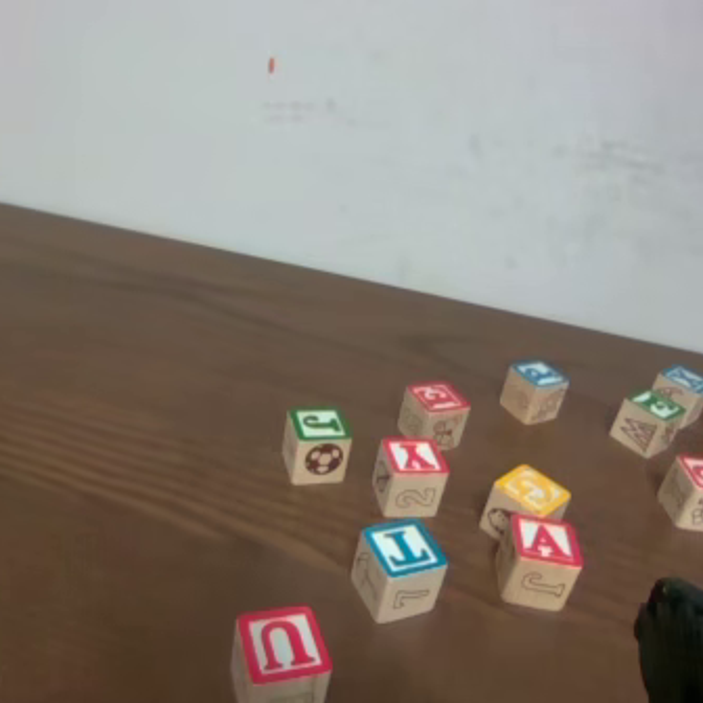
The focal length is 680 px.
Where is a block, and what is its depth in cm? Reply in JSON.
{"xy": [398, 572], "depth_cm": 28.9}
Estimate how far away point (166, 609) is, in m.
0.294
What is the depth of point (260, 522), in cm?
34.6
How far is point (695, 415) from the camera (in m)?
0.479
